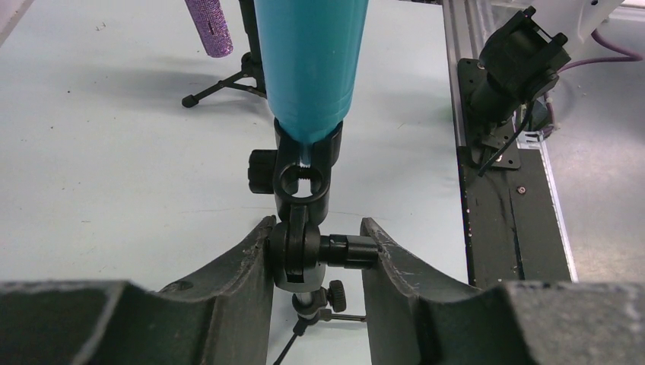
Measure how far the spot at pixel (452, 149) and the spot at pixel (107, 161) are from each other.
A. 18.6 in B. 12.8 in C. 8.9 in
A
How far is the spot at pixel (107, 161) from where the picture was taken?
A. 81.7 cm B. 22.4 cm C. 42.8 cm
C
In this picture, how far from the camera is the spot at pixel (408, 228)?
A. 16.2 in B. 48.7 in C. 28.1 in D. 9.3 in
A
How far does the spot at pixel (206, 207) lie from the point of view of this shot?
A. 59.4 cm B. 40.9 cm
B
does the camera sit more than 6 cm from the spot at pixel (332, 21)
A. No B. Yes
B
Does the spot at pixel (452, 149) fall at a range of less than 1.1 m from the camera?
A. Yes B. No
A
